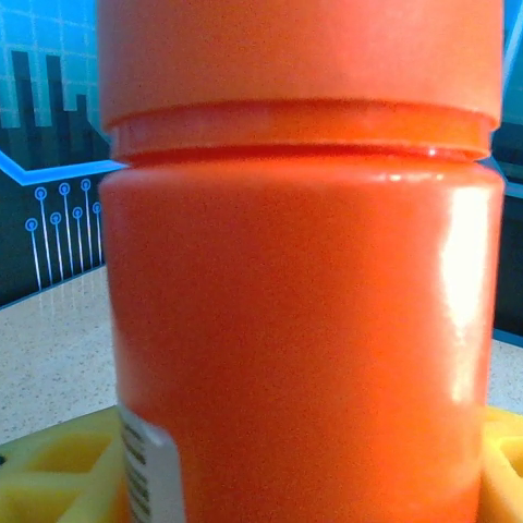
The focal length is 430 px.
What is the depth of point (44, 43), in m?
0.51
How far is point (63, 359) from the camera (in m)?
0.45
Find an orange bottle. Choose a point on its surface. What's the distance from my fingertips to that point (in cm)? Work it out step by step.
Where the fingertips would meet: at (305, 416), depth ≈ 9.3 cm
Orange bottle: at (303, 213), depth ≈ 4.2 cm
Ahead = object depth - fingertip depth = 4.2 - 9.3 = -5.1 cm
Right of the fingertips ≈ -0.1 cm
Down from the fingertips ≈ -3.9 cm
Distance = sqrt(ahead^2 + right^2 + down^2) = sqrt((-5.1)^2 + (-0.1)^2 + (-3.9)^2) = 6.4 cm
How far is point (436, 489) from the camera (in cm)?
5.1
